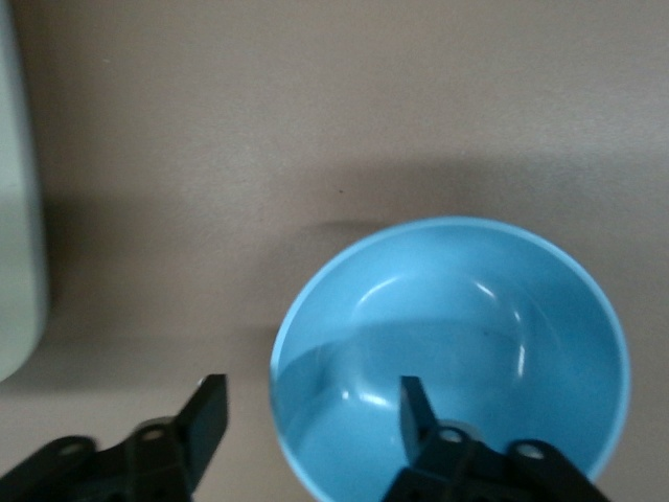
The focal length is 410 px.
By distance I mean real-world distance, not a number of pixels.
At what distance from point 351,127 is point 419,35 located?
49 millimetres

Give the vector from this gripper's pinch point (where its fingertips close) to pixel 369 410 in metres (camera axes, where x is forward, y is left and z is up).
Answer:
(0.030, -0.026, -0.012)

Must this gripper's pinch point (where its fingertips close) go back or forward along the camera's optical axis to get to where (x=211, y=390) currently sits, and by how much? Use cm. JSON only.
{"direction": "back", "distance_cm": 2.3}

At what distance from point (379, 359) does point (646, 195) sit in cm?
14.7

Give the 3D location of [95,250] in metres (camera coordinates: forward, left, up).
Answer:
(0.197, 0.119, 0.002)

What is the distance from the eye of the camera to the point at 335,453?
0.17 meters

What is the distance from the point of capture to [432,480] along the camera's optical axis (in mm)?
87

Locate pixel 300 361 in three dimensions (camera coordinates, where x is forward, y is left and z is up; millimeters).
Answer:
(176, 16, -46)

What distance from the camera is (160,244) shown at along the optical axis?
19.6 cm

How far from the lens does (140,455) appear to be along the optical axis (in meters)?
0.10

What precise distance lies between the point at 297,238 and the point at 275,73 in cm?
7.5

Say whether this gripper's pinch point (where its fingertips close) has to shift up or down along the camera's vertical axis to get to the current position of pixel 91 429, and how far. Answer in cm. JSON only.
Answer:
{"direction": "down", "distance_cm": 3.1}

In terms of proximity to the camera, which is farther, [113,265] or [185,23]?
[113,265]

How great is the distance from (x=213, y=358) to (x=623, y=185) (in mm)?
215

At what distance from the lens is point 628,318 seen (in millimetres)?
198

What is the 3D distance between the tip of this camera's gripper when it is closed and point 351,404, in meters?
0.04

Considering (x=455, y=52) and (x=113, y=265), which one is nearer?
(x=455, y=52)

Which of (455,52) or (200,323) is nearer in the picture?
(455,52)

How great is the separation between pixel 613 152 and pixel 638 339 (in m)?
0.09

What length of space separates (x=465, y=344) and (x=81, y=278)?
192 millimetres

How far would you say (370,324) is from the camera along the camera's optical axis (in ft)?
0.64

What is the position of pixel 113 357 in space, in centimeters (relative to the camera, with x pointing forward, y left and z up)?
(20.7, 11.6, -5.2)

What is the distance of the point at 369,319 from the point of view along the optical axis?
19.3cm

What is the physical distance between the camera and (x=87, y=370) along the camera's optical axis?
0.686ft

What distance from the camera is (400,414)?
151 mm
